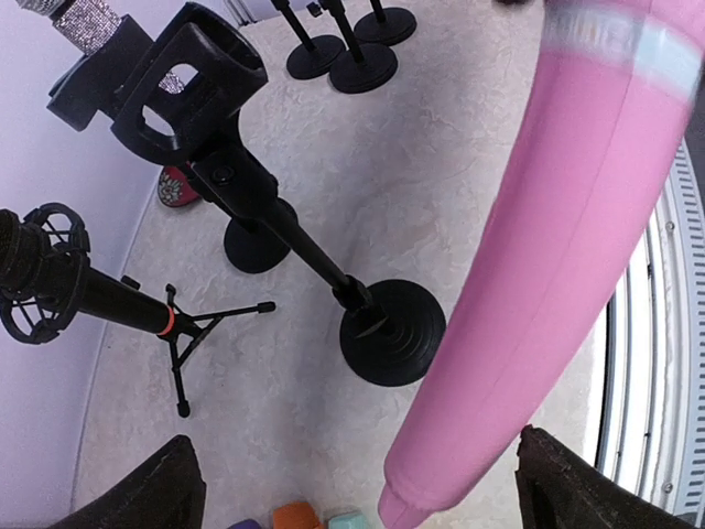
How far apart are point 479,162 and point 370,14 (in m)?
0.394

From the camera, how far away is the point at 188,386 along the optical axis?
0.462m

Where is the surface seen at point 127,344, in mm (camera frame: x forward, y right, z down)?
(529, -353, 123)

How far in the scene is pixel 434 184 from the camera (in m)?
0.452

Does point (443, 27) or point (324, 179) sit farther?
point (443, 27)

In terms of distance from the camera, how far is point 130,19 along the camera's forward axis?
0.229 metres

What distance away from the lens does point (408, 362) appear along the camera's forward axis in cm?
37.3

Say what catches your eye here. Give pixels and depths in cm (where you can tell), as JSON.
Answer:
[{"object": "empty clip", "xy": [187, 77]}, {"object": "tripod stand", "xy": [165, 325], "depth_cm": 34.8}]

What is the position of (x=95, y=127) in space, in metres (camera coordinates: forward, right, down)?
(0.535, -0.441, -0.235)

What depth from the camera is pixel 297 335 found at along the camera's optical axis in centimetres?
43.8

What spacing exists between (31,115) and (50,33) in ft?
0.473

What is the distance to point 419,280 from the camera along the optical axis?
16.32 inches

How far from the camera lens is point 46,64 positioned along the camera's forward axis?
42.3 cm

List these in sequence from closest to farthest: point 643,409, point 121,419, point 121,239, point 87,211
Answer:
point 643,409
point 121,419
point 87,211
point 121,239

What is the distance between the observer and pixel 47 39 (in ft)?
1.350

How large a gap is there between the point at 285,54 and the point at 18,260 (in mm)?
649

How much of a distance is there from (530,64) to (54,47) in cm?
74.5

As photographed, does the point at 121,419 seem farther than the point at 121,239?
No
